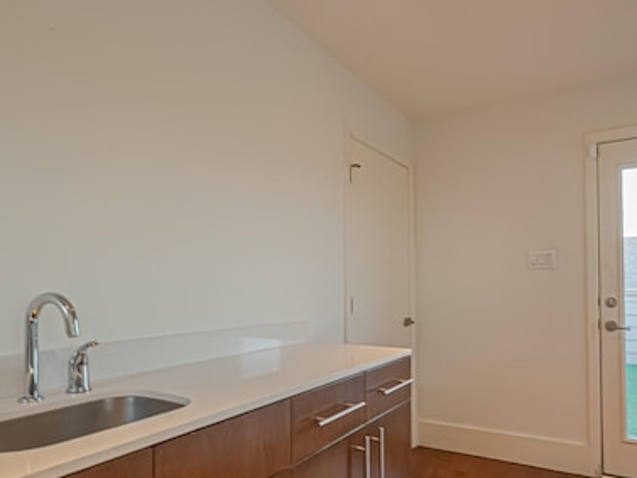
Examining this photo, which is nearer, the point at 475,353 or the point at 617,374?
the point at 617,374

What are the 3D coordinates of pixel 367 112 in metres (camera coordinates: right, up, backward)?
(0.33, 0.78, -2.90)

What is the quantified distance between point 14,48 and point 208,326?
3.30 ft

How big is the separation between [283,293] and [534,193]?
1874 millimetres

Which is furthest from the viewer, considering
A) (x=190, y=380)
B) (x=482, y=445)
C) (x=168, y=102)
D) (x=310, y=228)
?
(x=482, y=445)

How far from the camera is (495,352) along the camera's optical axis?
294 centimetres

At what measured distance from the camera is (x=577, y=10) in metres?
2.08

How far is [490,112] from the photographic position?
10.2 feet

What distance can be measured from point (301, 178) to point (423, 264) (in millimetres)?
1425

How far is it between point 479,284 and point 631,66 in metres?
1.58

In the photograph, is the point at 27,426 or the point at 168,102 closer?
the point at 27,426

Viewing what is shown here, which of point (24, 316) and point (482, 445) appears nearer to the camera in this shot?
point (24, 316)

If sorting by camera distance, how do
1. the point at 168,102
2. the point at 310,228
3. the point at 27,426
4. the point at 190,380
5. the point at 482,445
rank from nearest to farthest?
1. the point at 27,426
2. the point at 190,380
3. the point at 168,102
4. the point at 310,228
5. the point at 482,445

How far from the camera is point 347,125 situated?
2.68m

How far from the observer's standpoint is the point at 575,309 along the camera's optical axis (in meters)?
2.66

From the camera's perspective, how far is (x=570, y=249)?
272 cm

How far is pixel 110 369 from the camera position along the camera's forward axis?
1.41 m

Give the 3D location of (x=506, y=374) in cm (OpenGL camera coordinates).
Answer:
(130, -93, -288)

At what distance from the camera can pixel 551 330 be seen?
273 centimetres

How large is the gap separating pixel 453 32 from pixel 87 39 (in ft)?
5.45

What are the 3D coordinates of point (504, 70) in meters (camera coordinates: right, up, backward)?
(1.11, 0.99, -2.65)

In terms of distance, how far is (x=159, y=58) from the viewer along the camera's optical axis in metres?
1.68

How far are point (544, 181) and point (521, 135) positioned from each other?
36 cm
